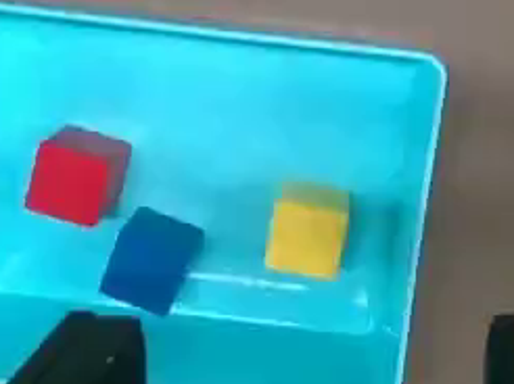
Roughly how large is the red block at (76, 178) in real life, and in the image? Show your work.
Real span ≈ 6.2 cm
Opposite edges: (64, 220), (90, 132)
Span in pixels = sqrt((90 - 64)^2 + (220 - 132)^2) = 92 px
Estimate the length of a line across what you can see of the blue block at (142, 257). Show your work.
Real span ≈ 5.0 cm
Opposite edges: (115, 247), (185, 274)
Span in pixels = sqrt((185 - 115)^2 + (274 - 247)^2) = 75 px
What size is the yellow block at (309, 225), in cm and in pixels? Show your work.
Real span ≈ 5.9 cm
Opposite edges: (300, 273), (317, 187)
Span in pixels = sqrt((317 - 300)^2 + (273 - 187)^2) = 88 px
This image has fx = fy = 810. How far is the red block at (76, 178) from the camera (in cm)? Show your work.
Distance from the camera = focal length * real span / span in pixels = 810 * 6.2 / 92 = 54.6 cm
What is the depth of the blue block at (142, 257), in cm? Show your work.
Distance from the camera = focal length * real span / span in pixels = 810 * 5.0 / 75 = 54.0 cm
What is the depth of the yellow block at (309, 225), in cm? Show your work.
Distance from the camera = focal length * real span / span in pixels = 810 * 5.9 / 88 = 54.3 cm
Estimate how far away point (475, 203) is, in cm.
58.7
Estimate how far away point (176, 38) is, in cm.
56.1
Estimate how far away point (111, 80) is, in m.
0.566
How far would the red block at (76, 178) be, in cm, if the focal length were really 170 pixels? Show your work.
Distance from the camera = focal length * real span / span in pixels = 170 * 6.2 / 92 = 11.5 cm
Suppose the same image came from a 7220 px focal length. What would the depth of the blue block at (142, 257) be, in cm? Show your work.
Distance from the camera = focal length * real span / span in pixels = 7220 * 5.0 / 75 = 481.3 cm
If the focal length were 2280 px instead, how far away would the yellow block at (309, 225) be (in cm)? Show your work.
Distance from the camera = focal length * real span / span in pixels = 2280 * 5.9 / 88 = 152.9 cm
